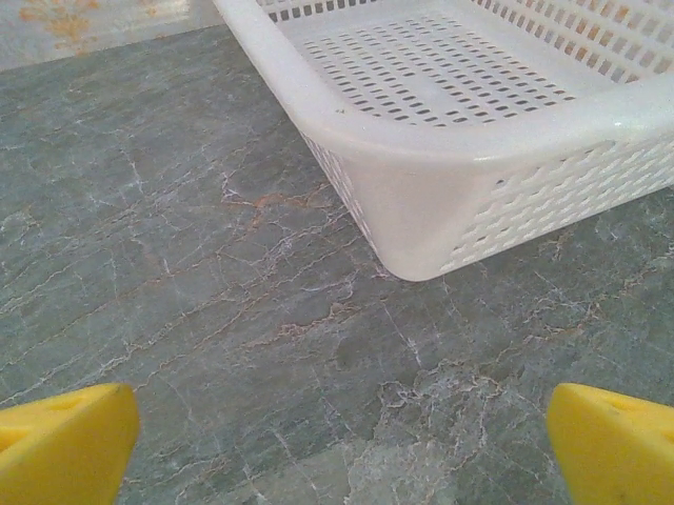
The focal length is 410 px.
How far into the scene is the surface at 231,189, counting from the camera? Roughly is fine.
It's about 24 cm away.

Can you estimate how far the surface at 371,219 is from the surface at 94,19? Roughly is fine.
It comes to 36 cm.

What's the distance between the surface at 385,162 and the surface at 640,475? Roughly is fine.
They're about 7 cm apart.

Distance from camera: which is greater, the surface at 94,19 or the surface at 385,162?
Probably the surface at 94,19.

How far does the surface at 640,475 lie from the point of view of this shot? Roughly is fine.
About 7 cm.

